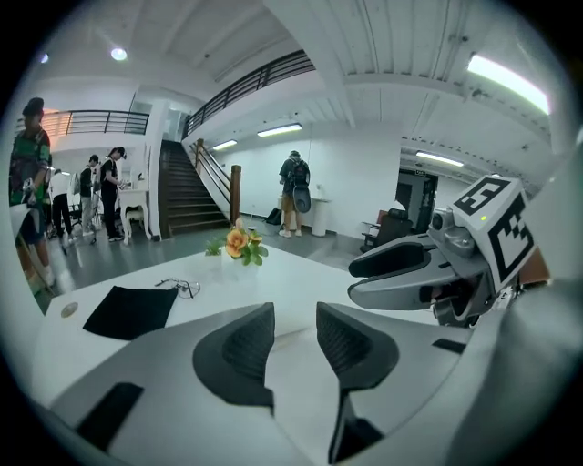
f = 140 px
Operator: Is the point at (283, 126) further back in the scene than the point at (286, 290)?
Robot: Yes.
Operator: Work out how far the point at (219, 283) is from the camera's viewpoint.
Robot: 0.32 metres.
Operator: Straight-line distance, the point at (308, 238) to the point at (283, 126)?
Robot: 2.39 metres.
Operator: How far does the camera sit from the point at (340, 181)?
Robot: 2.71 metres.
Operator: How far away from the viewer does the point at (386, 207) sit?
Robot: 2.37 metres.
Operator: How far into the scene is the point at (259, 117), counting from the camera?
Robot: 2.43 metres.
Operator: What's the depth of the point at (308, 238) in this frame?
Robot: 2.54 metres.
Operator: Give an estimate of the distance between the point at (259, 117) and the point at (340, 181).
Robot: 2.27 metres.
